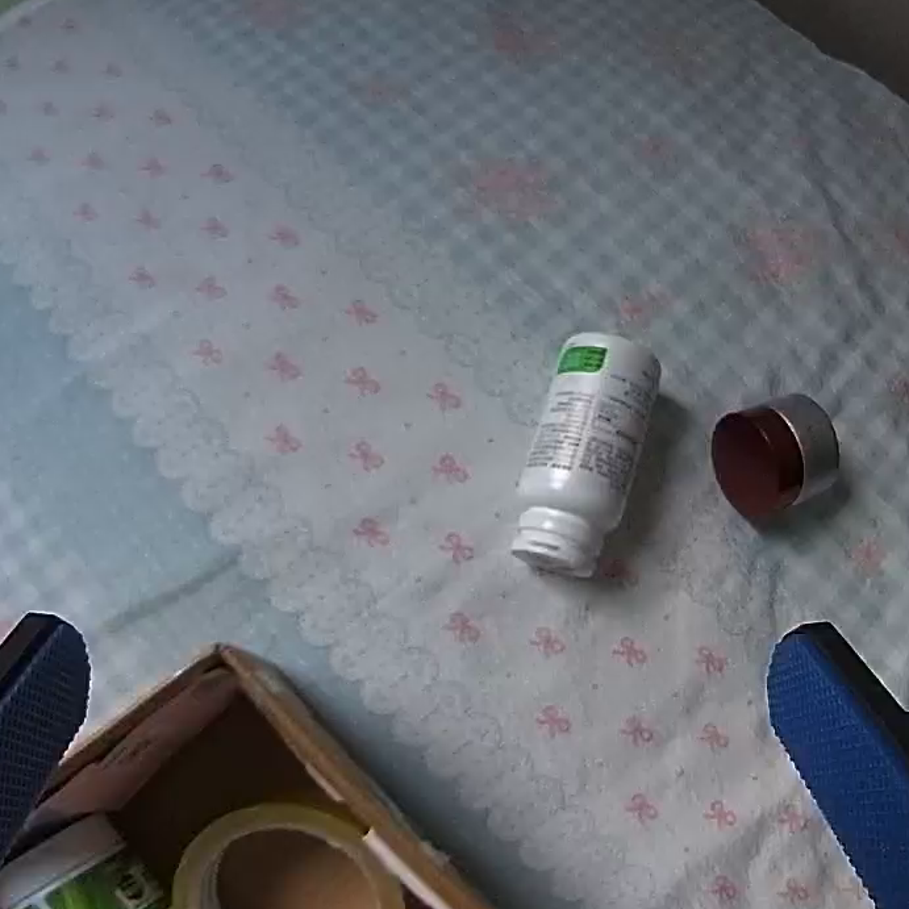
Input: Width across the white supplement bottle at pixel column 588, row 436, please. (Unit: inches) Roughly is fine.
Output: 2 inches
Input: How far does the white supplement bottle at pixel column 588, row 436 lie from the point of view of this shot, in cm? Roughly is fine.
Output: 35 centimeters
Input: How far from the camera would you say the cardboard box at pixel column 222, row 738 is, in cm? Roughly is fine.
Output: 33 centimeters
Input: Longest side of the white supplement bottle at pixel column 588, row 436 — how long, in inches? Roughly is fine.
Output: 4 inches
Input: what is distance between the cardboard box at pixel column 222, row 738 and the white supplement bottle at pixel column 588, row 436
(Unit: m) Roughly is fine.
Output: 0.21 meters
